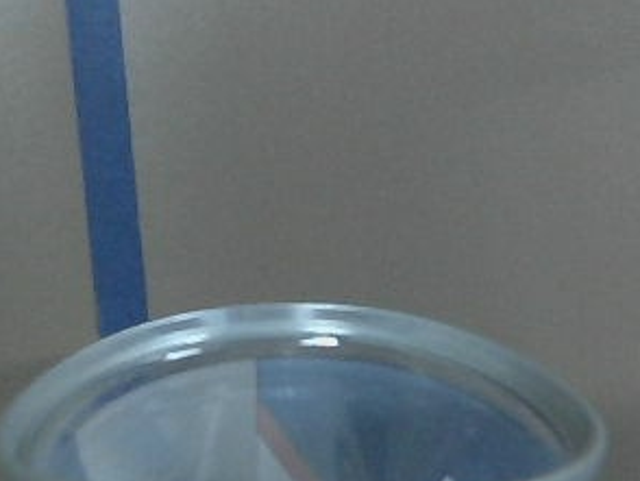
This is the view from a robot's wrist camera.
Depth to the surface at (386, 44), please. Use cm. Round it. About 19 centimetres
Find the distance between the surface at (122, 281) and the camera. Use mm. About 188 millimetres
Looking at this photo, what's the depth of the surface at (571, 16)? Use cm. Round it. About 19 centimetres
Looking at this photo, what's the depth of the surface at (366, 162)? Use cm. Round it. About 19 centimetres
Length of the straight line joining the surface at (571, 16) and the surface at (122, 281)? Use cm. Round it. About 10 centimetres
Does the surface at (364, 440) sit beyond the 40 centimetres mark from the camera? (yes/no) No
